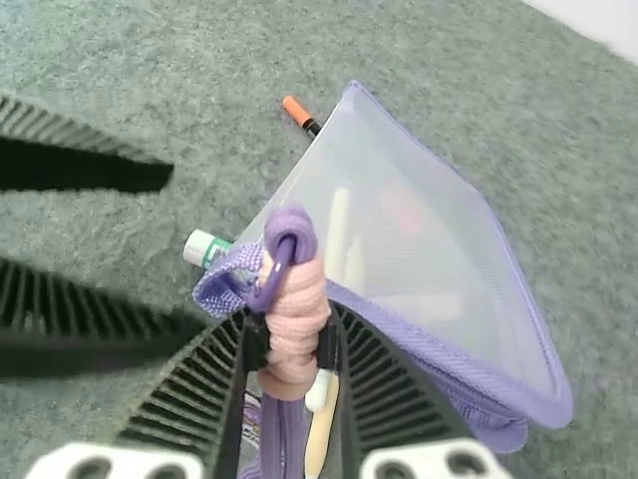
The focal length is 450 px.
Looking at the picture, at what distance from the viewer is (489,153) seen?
0.352 meters

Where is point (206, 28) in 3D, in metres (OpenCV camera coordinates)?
(-0.103, -0.178, 0.380)

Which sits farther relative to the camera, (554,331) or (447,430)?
(554,331)

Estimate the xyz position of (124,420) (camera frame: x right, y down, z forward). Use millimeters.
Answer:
(-37, 33, 82)

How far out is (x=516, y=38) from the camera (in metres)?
0.426

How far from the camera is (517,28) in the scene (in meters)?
0.434

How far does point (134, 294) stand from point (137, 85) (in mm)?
170

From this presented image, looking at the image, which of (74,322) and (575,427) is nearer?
(74,322)

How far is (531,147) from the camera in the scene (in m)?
0.361

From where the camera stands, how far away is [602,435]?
0.258 meters

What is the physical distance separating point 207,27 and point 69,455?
0.381 metres

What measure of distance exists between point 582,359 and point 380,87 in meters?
0.249

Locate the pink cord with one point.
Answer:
(294, 300)

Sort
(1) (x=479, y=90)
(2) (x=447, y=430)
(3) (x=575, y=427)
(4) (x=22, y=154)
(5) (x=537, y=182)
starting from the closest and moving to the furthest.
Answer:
(2) (x=447, y=430) → (4) (x=22, y=154) → (3) (x=575, y=427) → (5) (x=537, y=182) → (1) (x=479, y=90)

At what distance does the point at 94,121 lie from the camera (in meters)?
0.320

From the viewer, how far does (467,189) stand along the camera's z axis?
32.9 cm

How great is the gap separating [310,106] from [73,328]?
0.921 feet

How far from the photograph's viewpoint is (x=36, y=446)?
0.721ft
